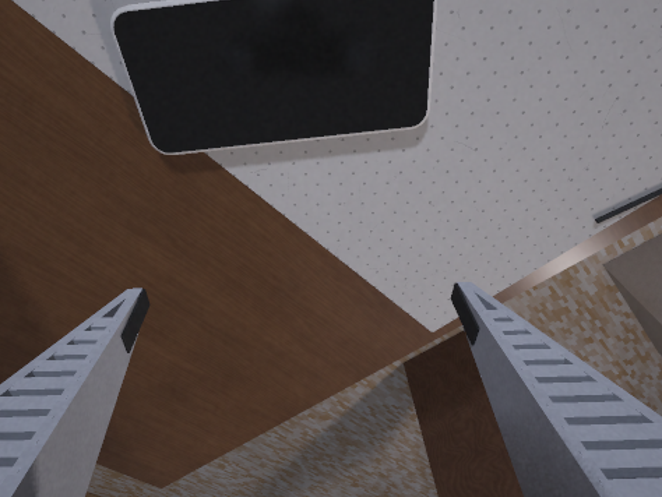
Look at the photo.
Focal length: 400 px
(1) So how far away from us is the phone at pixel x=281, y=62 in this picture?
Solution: about 181 millimeters
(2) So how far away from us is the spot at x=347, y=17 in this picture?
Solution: about 172 millimeters
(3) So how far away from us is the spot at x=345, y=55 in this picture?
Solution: about 181 millimeters
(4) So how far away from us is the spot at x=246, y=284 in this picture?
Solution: about 274 millimeters
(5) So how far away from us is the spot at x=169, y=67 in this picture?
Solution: about 178 millimeters
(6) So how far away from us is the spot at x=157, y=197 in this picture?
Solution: about 228 millimeters
